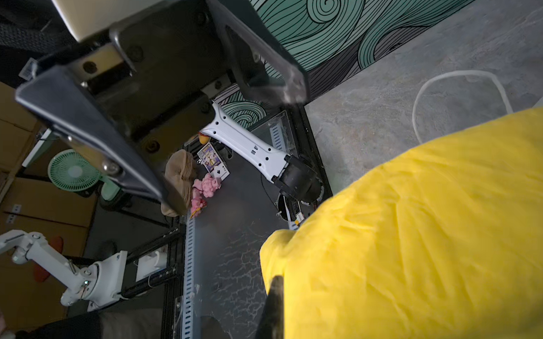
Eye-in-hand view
Input: Could you estimate how far the surface at (362, 137) is from the camera? I need it in cm. Just the number.
Output: 57.6
Input: Could you estimate how far the surface at (29, 244) is from the camera? I need it in cm. Just the number.
Output: 75.5
Input: how far away is the surface at (284, 179) from the surface at (362, 137)
I need it in cm. Just the number.
Output: 23.4
Input: Please tell me the depth of the surface at (393, 143) as seen from the camera. I need it in cm. Just the number.
Output: 52.8
